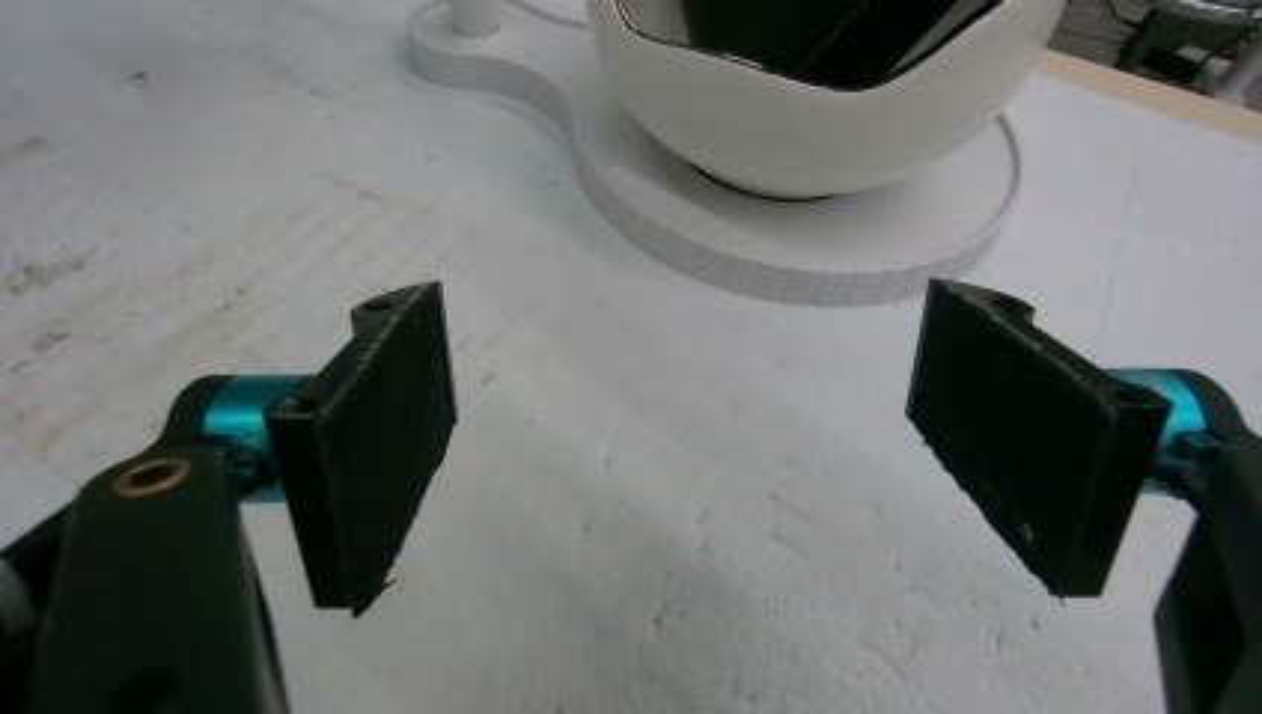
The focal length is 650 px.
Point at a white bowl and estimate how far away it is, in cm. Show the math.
Position in the image: (796, 141)
Endpoints: (623, 99), (1007, 99)
Size in pixels = 1007 - 623 = 384 px
Actual size ~ 10.2 cm
Depth = focal length * actual size / size in pixels = 650 * 10.2 / 384 = 17.3 cm
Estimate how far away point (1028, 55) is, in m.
0.16
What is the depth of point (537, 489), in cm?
16.4
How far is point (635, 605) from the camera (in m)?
0.15
